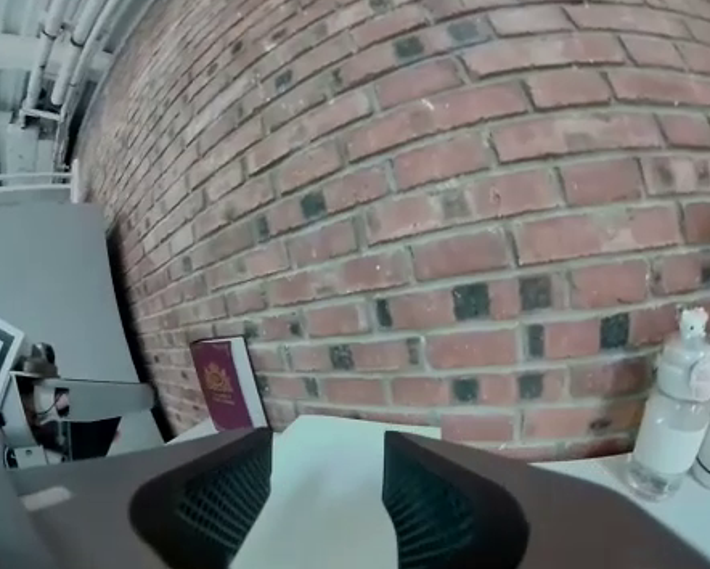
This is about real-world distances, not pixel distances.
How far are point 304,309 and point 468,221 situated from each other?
0.857 ft

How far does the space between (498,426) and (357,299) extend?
0.262 metres

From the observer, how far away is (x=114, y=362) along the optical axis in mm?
541

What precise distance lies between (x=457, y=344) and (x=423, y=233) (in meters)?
0.142

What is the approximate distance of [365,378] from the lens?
344 millimetres

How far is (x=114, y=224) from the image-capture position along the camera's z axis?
0.681 meters

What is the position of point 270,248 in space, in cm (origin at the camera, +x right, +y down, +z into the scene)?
(-13.8, -6.2, 38.5)

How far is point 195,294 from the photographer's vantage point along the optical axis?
1.602 feet

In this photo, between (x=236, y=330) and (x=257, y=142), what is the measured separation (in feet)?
1.162

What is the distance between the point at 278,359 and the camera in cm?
40.7

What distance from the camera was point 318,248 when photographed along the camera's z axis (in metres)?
0.352

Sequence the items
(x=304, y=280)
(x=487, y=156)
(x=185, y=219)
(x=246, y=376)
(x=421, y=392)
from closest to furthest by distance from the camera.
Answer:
(x=487, y=156) → (x=421, y=392) → (x=304, y=280) → (x=246, y=376) → (x=185, y=219)

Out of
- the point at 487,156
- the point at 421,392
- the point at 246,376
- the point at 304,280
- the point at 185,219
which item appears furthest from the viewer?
the point at 185,219

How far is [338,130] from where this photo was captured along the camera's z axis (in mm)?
318

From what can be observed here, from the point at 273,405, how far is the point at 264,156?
46.3 cm

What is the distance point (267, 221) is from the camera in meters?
0.382

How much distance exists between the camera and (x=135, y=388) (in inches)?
5.40

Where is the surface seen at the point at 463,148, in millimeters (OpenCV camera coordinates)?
(129, -160, 263)

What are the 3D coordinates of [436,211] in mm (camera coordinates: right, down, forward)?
(97, -88, 285)

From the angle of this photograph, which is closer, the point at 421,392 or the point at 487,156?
the point at 487,156

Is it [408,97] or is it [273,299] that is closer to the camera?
[408,97]

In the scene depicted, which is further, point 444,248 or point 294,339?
point 294,339

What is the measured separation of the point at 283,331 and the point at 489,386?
1.055 feet
